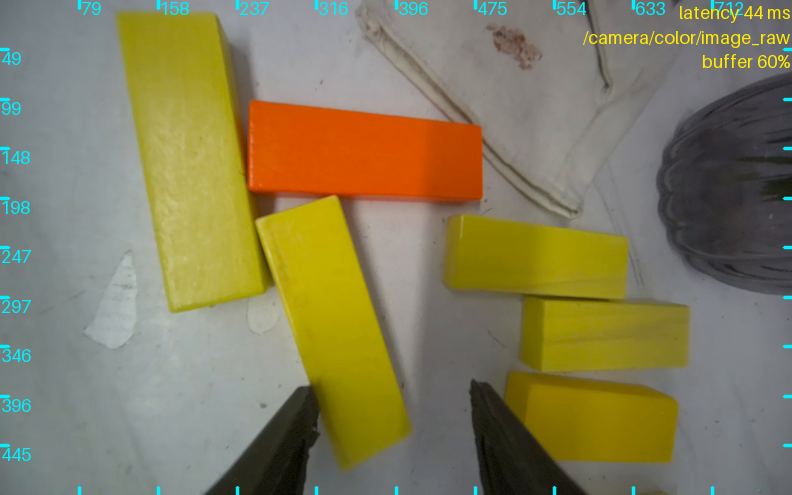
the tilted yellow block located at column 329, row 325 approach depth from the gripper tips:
0.5 in.
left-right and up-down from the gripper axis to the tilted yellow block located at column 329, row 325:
0.9 in to the left, then 0.8 in up.
